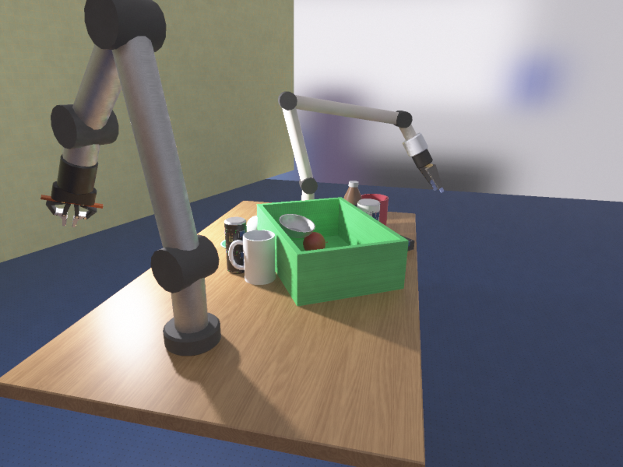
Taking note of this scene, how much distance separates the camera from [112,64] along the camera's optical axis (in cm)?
64.9

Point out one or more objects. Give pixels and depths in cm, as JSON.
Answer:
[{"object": "mug", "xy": [257, 257], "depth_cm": 96.2}, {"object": "can", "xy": [233, 235], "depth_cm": 99.9}, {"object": "bowl", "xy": [296, 225], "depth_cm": 116.2}]

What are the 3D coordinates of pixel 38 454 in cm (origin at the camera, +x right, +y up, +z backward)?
(-102.9, -83.2, -158.5)

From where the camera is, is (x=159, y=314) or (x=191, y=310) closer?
(x=191, y=310)

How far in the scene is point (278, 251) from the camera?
100.4 cm

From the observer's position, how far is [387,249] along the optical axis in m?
0.925

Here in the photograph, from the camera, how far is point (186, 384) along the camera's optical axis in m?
0.665

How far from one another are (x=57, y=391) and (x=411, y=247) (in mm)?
894

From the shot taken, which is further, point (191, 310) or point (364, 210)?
point (364, 210)

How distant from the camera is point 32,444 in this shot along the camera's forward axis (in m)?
1.625

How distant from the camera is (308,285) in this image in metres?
0.888

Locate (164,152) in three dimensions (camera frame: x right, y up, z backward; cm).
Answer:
(-22.7, 12.5, -65.2)

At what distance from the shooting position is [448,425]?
174.5cm

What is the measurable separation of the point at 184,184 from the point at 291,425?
404 mm

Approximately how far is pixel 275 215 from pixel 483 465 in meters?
1.234

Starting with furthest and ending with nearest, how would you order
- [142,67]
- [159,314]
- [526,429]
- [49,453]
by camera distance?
1. [526,429]
2. [49,453]
3. [159,314]
4. [142,67]

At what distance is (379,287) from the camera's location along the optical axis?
3.128 feet

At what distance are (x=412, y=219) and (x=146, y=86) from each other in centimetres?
103.9
